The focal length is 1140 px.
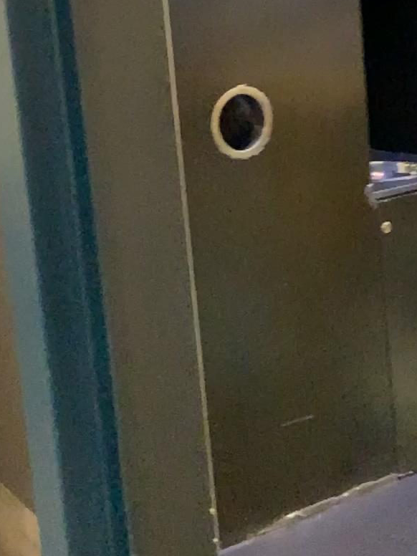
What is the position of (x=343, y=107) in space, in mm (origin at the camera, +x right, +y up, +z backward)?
(363, 455, -3034)

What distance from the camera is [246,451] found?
10.1ft

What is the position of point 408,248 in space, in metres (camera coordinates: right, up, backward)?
(0.57, 0.09, -3.29)

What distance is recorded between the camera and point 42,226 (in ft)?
7.91

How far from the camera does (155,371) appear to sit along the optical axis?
2.63 m

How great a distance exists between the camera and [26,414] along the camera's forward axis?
2.60 meters

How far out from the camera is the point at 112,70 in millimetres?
2422

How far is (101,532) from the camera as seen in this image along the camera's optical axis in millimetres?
2623

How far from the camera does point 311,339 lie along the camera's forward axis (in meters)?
3.15

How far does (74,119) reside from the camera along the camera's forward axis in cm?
239

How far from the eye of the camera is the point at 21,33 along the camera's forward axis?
2290mm
